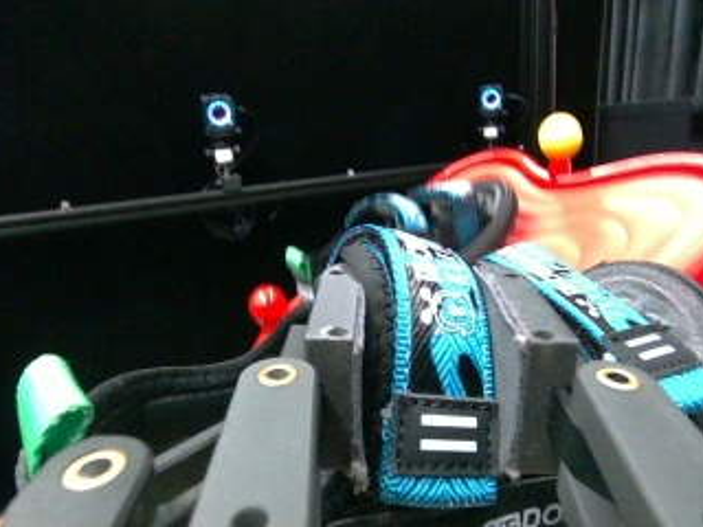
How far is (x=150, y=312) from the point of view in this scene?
1258 millimetres

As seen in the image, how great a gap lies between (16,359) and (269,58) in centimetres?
95.5

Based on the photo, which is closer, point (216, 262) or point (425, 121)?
point (216, 262)

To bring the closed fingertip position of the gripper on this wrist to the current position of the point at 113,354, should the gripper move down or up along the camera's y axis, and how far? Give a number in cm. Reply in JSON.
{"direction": "down", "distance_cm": 22.7}

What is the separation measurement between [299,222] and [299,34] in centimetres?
49.6

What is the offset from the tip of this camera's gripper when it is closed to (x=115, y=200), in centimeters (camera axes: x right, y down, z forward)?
(-58.1, -15.7, 105.9)

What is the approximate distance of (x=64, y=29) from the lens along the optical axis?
1.056 meters

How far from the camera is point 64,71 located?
3.522ft

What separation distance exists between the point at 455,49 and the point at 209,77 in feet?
2.396

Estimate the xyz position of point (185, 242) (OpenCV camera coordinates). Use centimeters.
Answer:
(-42.4, -5.4, 124.5)

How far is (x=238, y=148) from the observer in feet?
4.075

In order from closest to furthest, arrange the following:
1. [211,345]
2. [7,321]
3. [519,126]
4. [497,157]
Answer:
[497,157]
[7,321]
[211,345]
[519,126]

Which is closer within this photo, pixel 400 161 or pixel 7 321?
pixel 7 321

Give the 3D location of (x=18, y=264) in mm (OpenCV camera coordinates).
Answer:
(-752, 2, 1109)

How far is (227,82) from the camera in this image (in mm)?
1205

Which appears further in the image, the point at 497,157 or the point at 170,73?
the point at 170,73

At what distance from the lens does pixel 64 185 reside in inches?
44.20

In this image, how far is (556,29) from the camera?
4.776 feet

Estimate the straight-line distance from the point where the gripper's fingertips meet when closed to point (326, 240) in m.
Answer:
1.300

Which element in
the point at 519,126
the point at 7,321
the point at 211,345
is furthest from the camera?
the point at 519,126

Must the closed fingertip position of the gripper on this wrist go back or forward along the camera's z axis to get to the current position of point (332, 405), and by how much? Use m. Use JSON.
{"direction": "back", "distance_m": 0.034}

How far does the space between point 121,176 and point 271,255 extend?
41.9 cm

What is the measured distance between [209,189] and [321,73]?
436 millimetres

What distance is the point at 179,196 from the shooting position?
1177mm

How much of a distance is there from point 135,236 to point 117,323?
0.232 metres

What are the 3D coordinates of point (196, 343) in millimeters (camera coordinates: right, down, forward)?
(-423, 220, 1330)

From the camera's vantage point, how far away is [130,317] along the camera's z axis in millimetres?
1241
